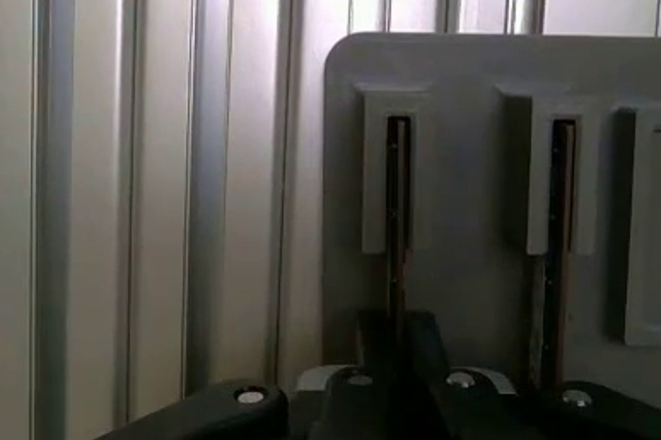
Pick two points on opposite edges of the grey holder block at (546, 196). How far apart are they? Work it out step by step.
Physical span ~ 3.5 cm
Edges: (543, 254), (552, 95)
Apparent span = sqrt((552 - 543)**2 + (254 - 95)**2) = 159 px
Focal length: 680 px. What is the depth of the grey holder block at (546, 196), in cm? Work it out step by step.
Depth = focal length * physical span / apparent span = 680 * 3.5 / 159 = 15.0 cm
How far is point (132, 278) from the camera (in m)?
0.17
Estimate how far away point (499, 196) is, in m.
0.16
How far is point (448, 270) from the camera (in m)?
0.17
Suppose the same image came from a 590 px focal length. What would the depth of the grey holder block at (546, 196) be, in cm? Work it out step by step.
Depth = focal length * physical span / apparent span = 590 * 3.5 / 159 = 13.0 cm
